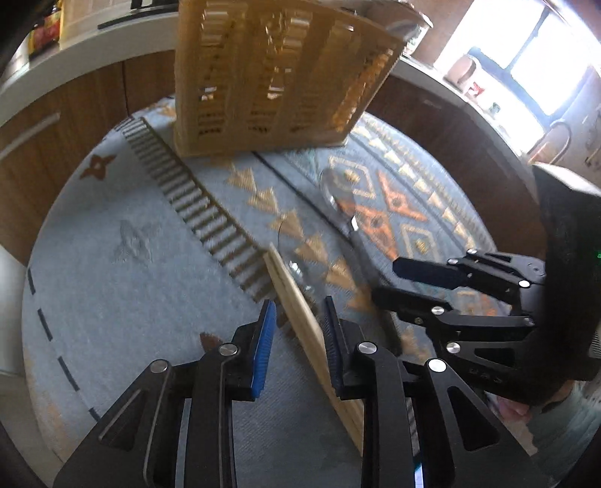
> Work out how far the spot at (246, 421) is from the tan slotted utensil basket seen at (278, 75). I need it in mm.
The distance is about 234 millimetres.
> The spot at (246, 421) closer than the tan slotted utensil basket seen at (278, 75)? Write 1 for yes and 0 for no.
1
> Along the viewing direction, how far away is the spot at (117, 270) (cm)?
Depth: 12.0 centimetres.
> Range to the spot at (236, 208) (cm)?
Its depth is about 16.9 centimetres.
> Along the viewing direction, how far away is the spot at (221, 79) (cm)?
Close to 12.1 centimetres.
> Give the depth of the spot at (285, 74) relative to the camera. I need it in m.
The camera is 0.135 metres from the spot at (285, 74).
